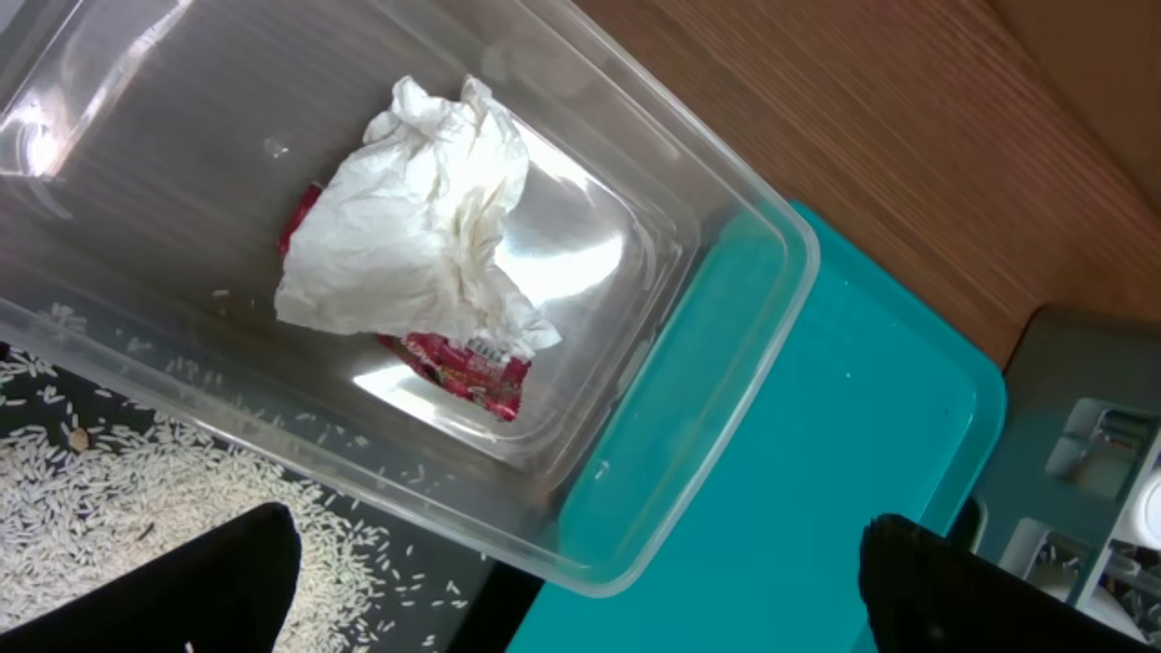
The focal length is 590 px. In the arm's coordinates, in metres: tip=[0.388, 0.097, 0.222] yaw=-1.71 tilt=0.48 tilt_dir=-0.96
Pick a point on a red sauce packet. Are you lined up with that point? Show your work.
Red sauce packet: at (481, 374)
Going straight down, the gripper lands at: (437, 349)
Error right in the picture ≈ 0.020 m
Error up in the picture ≈ -0.014 m
Picture right, in the arm's axes = (cos(yaw), sin(yaw)) = (cos(-1.71), sin(-1.71)) = (-0.139, -0.990)
Picture up, in the arm's axes = (-sin(yaw), cos(yaw)) = (0.990, -0.139)
Move = error right * picture right + error up * picture up = 0.020 * (-0.139, -0.990) + (-0.014) * (0.990, -0.139) = (-0.017, -0.018) m
Goal = tip + move = (0.388, 0.097) + (-0.017, -0.018) = (0.371, 0.079) m
Length of the move = sqrt((-0.017)^2 + (-0.018)^2) = 0.025 m
Lined up (within 0.02 m)? 0.025 >= 0.02, so no
